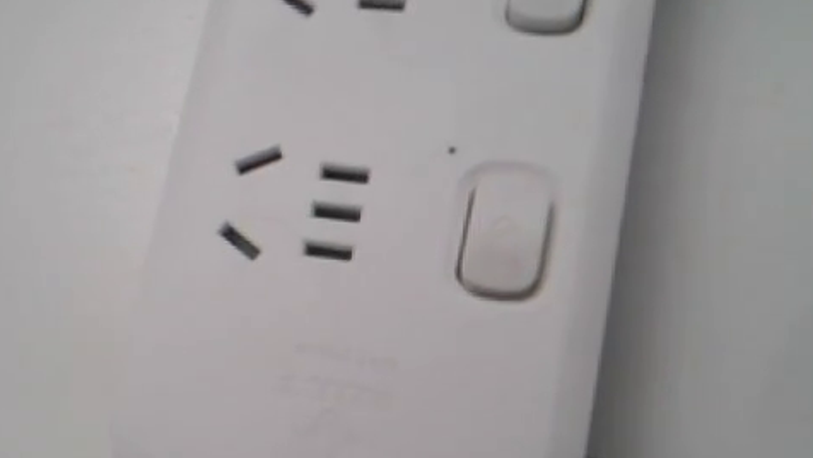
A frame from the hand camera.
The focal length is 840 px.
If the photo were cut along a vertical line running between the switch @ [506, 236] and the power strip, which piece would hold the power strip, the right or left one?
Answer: left
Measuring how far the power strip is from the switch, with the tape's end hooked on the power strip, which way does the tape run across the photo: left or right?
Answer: right
